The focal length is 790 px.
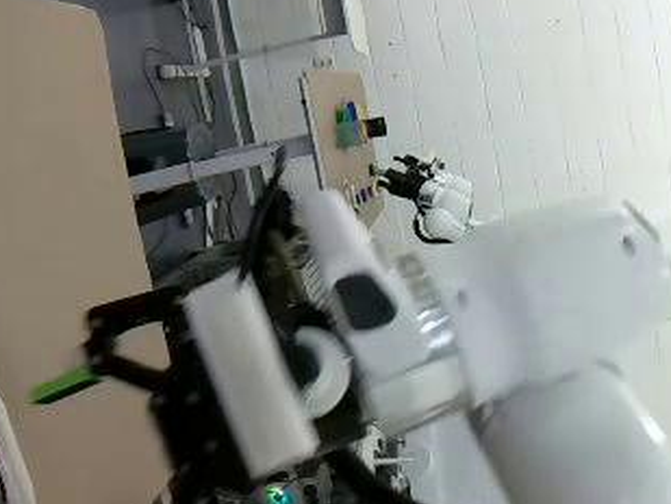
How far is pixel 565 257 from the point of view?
36.5 centimetres

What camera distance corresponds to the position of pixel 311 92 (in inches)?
89.63

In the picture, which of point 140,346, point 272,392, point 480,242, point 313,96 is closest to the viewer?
point 272,392

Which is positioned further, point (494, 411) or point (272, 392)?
point (494, 411)

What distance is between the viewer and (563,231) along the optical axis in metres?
0.372

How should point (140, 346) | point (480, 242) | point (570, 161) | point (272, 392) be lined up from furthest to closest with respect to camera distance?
point (570, 161) → point (140, 346) → point (480, 242) → point (272, 392)

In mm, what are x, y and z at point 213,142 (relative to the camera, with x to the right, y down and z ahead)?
(-631, -568, 4021)

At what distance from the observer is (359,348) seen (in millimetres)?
345

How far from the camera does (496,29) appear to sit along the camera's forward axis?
3.996 m

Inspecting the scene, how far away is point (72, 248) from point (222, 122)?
11.080 feet

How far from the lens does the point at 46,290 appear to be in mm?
770

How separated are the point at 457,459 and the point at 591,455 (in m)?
2.235

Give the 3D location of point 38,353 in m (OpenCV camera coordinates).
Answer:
(-0.291, 0.090, 0.728)

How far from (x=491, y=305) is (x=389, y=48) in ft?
12.949

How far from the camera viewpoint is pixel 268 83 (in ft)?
13.748

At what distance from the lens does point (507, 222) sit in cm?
39.5

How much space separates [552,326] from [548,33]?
3.892 m

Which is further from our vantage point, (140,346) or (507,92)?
(507,92)

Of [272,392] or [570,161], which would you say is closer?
[272,392]

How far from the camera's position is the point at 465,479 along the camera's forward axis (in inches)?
97.15

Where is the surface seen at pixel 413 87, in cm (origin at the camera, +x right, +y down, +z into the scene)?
(39.9, -88.2, 416.2)

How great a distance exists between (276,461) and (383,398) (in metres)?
0.088

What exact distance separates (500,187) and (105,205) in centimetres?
345.8
